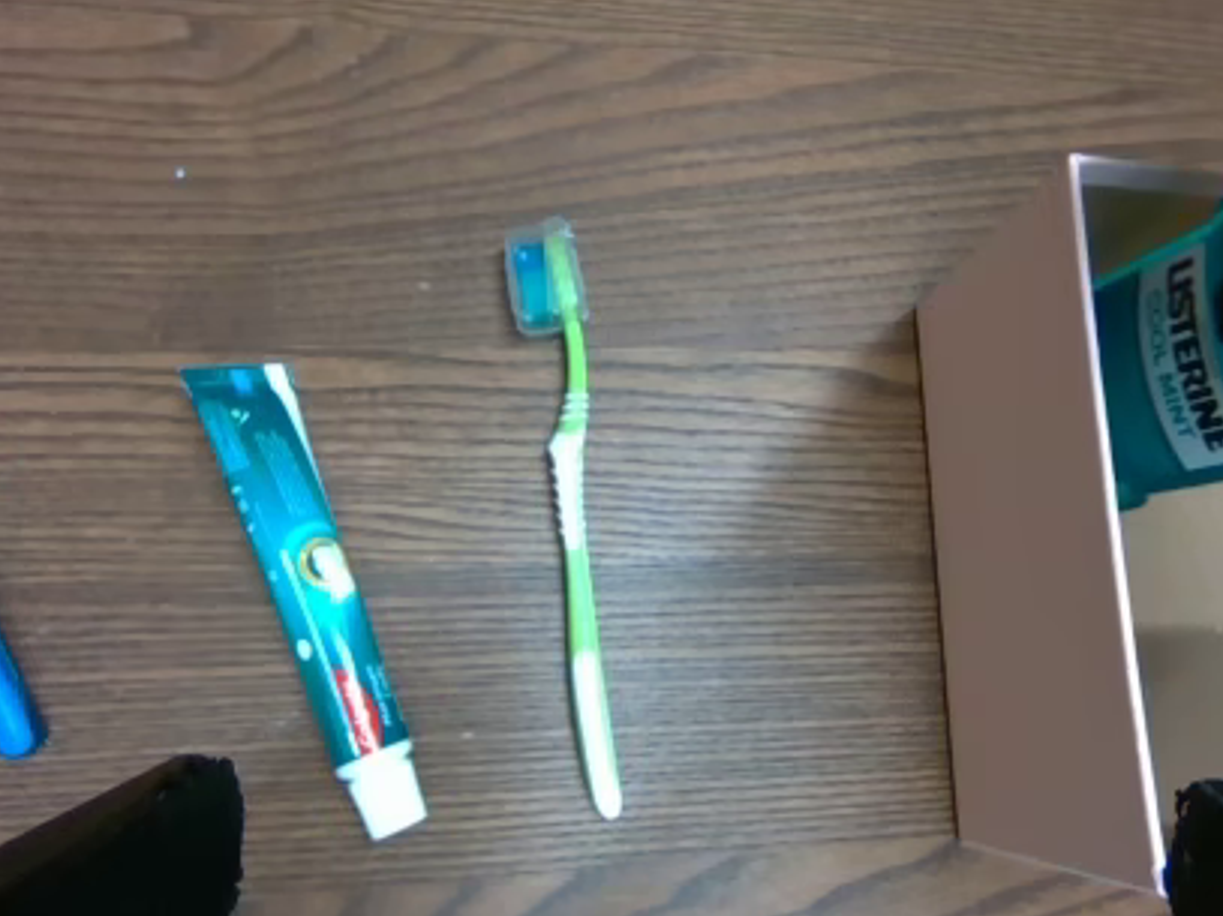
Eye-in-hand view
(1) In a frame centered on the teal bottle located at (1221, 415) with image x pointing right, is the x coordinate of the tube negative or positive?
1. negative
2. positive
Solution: 1
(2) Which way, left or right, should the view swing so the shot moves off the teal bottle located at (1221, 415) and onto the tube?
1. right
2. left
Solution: 2
